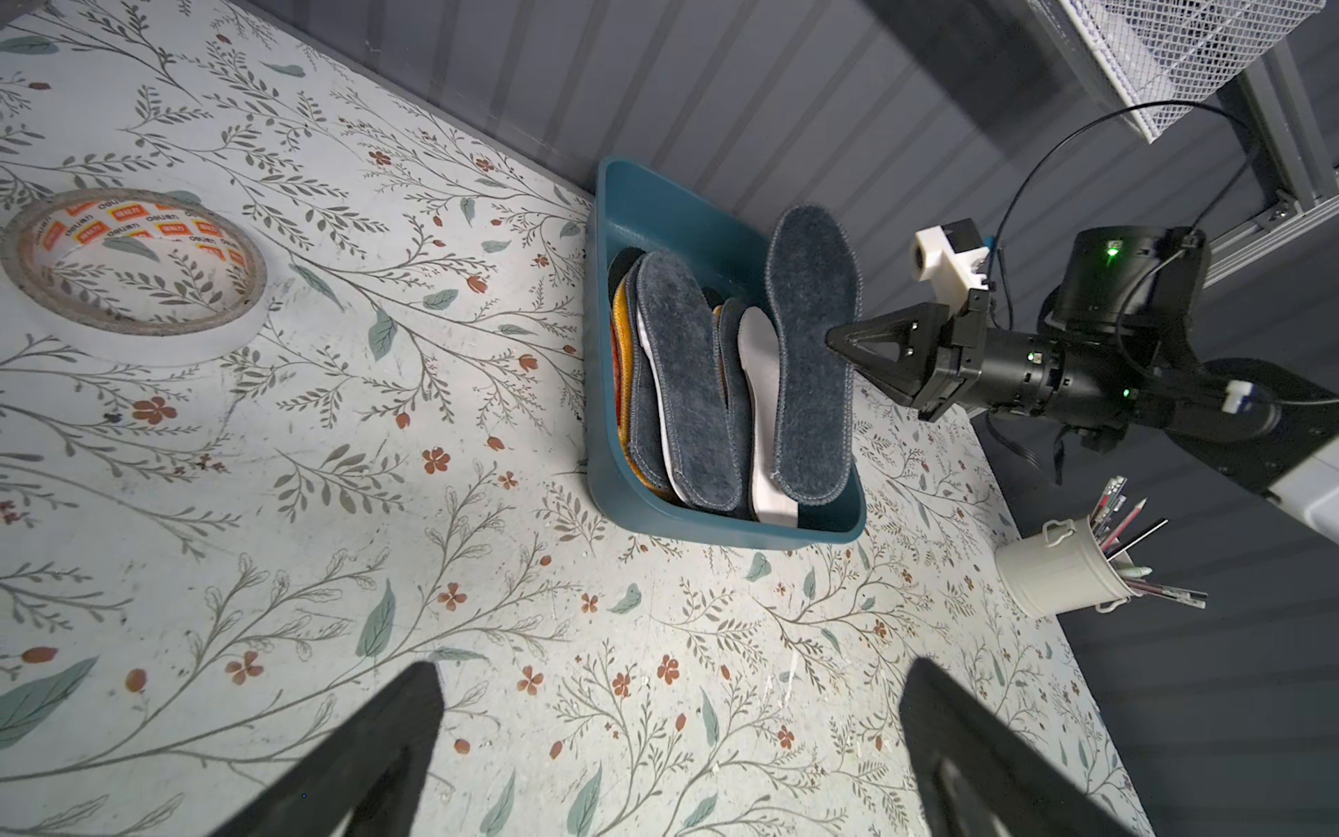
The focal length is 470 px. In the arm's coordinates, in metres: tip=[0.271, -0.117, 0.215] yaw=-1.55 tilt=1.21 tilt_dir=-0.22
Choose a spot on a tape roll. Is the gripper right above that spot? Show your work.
Tape roll: pixel (137, 274)
Spot straight below the gripper: (453, 759)
Error right in the picture ~ -0.218 m
Error up in the picture ~ 0.193 m
Picture right, in the arm's axes = (cos(yaw), sin(yaw)) = (cos(-1.55), sin(-1.55)) = (0.021, -1.000)
Picture up, in the arm's axes = (-sin(yaw), cos(yaw)) = (1.000, 0.021)
Move = error right * picture right + error up * picture up = -0.218 * (0.021, -1.000) + 0.193 * (1.000, 0.021) = (0.188, 0.222) m
Goal = tip + move = (0.271, -0.117) + (0.188, 0.222) = (0.459, 0.105) m
Distance to move = sqrt(0.188**2 + 0.222**2) = 0.291 m
Lined up (within 0.02 m)? 0.291 >= 0.02, so no
